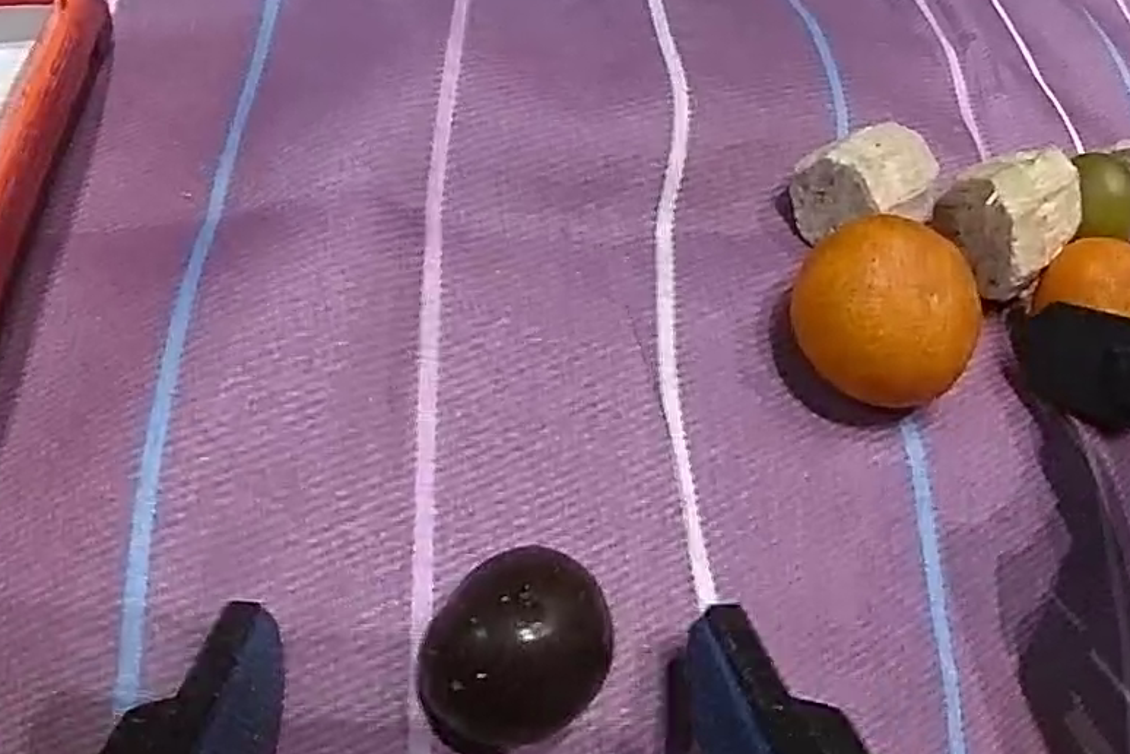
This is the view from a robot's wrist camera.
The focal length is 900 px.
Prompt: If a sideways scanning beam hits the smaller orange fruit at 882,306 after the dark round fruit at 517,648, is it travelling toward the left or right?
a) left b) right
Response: b

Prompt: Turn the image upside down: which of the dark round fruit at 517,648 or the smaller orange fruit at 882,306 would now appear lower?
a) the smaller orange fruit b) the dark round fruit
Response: a

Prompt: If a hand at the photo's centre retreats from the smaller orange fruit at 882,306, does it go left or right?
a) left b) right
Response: a

